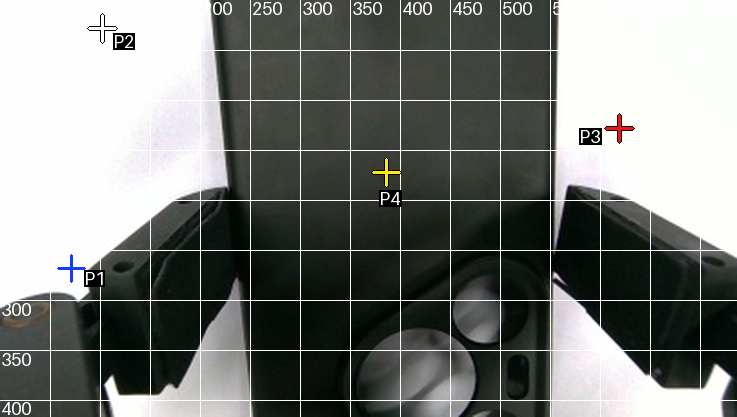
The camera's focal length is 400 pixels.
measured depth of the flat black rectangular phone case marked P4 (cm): 8.5
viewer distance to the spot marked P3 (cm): 10.1
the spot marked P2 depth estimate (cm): 9.3
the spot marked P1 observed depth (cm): 10.2
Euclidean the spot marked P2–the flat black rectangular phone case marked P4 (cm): 7.6
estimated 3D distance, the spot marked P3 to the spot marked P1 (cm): 14.6
